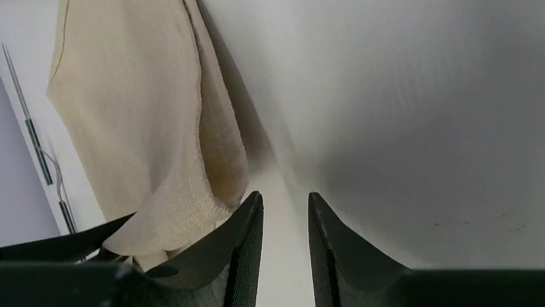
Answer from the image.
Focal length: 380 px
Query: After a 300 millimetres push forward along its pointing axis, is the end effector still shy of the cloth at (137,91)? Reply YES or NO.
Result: NO
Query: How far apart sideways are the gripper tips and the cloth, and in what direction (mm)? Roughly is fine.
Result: left: 99 millimetres
